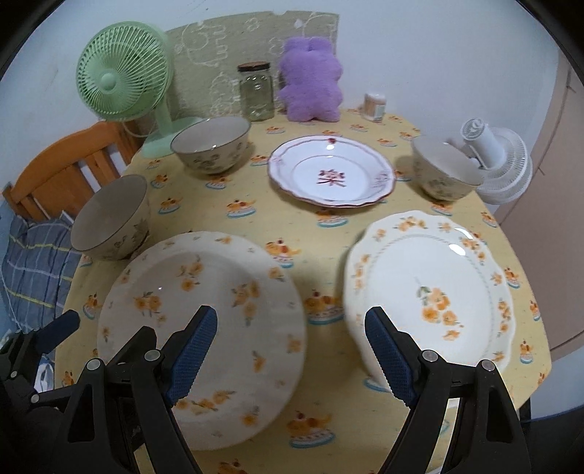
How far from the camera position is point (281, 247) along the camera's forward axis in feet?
0.820

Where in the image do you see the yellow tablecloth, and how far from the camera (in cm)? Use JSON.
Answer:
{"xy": [321, 233], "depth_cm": 25.9}

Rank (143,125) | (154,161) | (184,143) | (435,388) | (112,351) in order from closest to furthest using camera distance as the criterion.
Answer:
(435,388) < (112,351) < (184,143) < (154,161) < (143,125)

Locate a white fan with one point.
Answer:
(500, 164)

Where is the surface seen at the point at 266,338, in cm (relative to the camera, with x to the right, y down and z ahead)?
(-1.8, 7.0, 16.8)

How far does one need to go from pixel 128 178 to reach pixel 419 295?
1.248 feet

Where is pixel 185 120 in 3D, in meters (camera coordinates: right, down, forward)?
(-0.259, -0.320, 0.446)

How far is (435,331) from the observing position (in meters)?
0.178

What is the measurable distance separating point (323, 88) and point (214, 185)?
309 mm

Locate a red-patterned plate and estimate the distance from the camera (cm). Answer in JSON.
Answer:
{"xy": [332, 175], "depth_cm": 31.5}

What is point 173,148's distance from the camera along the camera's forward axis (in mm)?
273

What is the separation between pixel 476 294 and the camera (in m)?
0.188

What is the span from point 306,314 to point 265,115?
17.51 inches

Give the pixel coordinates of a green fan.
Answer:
(124, 73)

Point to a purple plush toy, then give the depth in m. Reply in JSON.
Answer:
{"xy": [310, 80], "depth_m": 0.371}

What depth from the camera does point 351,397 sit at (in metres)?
0.157

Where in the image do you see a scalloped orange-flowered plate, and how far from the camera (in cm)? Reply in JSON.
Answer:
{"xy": [431, 292], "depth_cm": 20.3}

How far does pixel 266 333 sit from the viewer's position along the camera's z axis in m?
0.171

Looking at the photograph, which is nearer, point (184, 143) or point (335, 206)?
point (335, 206)

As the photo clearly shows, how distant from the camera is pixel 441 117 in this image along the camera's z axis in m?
0.520

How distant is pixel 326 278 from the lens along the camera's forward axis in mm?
226

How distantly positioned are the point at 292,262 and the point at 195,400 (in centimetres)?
16.8
